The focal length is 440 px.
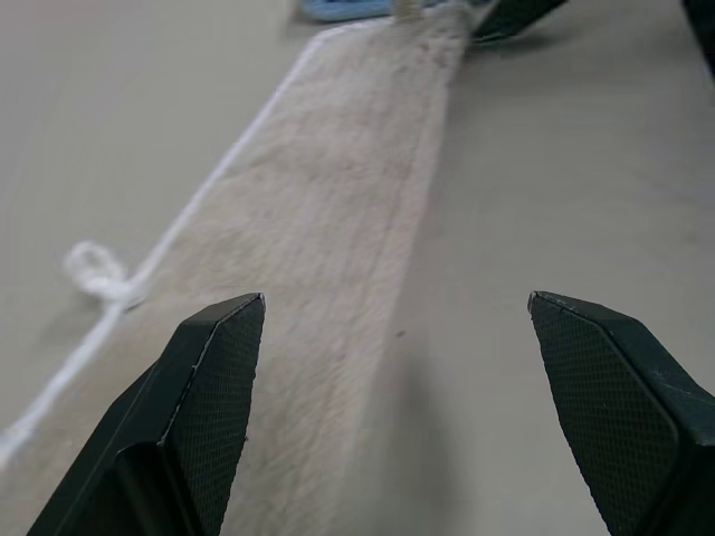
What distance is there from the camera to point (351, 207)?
0.198m

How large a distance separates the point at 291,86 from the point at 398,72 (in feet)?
0.238

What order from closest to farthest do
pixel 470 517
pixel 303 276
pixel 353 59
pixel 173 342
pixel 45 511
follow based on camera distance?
1. pixel 45 511
2. pixel 173 342
3. pixel 470 517
4. pixel 303 276
5. pixel 353 59

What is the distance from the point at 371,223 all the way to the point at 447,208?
0.113 ft

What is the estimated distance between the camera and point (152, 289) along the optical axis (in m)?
0.186

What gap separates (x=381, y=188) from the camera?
0.205 metres

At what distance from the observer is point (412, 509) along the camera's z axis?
12.2cm

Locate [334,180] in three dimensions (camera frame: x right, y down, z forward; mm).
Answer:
(-11, -44, 214)

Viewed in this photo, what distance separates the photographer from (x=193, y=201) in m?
0.225

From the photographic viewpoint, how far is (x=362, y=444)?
134mm

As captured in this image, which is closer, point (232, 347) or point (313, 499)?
point (232, 347)

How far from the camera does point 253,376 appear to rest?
94mm

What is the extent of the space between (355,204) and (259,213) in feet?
0.152

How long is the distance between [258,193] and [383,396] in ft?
0.408

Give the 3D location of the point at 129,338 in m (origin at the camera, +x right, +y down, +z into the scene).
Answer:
(-0.089, 0.027, 0.171)

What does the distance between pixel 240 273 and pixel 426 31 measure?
221 millimetres

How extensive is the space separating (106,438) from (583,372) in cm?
7.9

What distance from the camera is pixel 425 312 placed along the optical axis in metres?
0.161

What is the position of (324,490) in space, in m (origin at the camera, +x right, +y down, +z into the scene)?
(-0.010, 0.064, 0.126)

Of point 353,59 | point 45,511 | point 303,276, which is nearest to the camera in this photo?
point 45,511

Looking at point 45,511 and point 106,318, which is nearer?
point 45,511

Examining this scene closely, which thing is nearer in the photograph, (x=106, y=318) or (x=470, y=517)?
(x=470, y=517)

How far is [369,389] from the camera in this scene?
0.145 m
